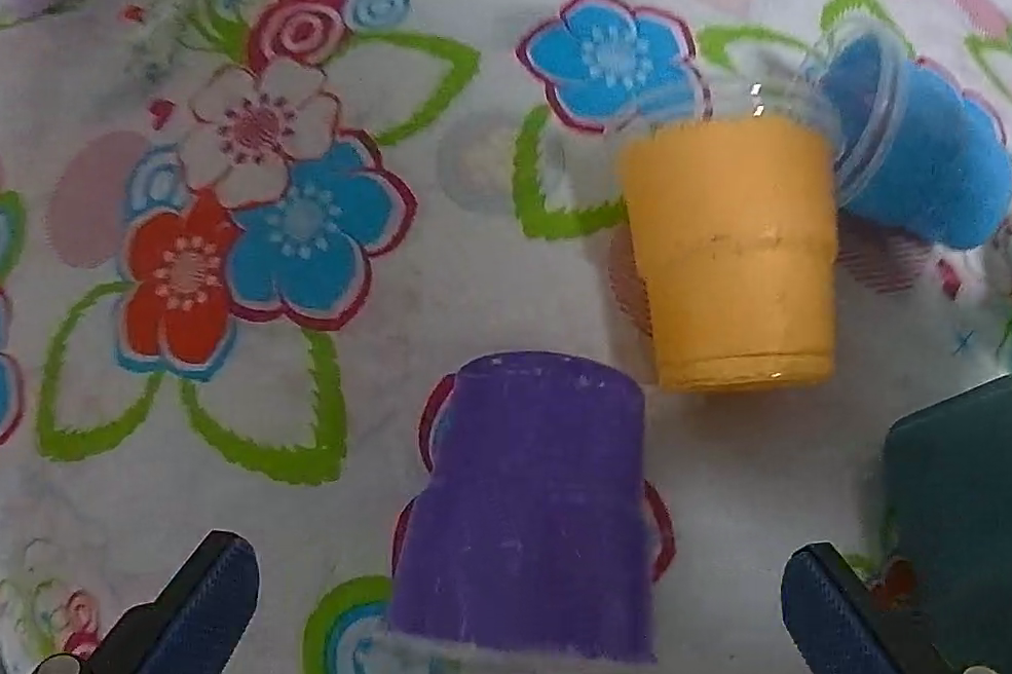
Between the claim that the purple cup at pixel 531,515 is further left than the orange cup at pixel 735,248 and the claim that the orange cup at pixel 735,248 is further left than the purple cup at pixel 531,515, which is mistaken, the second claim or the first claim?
the second claim

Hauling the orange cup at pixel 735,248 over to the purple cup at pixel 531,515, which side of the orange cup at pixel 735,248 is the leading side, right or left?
left

